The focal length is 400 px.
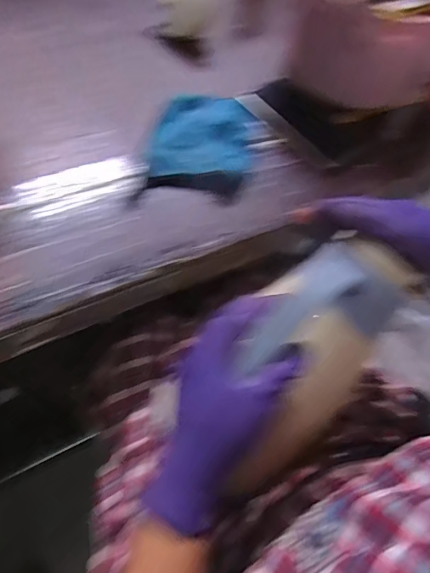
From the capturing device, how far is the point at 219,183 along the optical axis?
1.547ft

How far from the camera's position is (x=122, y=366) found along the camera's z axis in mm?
472

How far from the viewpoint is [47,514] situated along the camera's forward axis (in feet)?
2.951

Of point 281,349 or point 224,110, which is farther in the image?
point 224,110

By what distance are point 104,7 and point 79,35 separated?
0.071m

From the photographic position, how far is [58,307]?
15.36 inches

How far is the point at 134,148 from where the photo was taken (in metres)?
0.486

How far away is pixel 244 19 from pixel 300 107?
215mm

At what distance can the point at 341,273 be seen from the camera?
1.055ft

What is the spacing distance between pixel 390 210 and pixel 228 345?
0.174 m

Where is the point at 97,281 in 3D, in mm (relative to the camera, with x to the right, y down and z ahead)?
(-119, -5, 404)

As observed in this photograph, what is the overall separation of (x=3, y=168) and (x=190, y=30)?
364 mm

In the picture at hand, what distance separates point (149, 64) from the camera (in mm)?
622

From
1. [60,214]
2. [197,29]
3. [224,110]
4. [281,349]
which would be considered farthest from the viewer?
[197,29]

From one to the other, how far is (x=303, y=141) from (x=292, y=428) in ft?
1.156

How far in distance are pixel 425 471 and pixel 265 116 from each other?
0.454 metres

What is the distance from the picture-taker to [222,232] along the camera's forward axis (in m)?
0.452

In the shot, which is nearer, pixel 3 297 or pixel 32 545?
pixel 3 297

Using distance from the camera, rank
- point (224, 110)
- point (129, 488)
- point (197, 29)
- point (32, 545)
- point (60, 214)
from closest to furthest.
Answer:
point (129, 488) → point (60, 214) → point (224, 110) → point (197, 29) → point (32, 545)

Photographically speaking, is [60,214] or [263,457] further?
[60,214]

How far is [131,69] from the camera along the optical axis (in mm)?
610

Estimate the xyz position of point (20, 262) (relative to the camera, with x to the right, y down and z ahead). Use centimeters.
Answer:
(-19.6, -2.5, 40.3)

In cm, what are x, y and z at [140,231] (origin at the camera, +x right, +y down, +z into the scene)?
(-8.1, -6.0, 43.7)
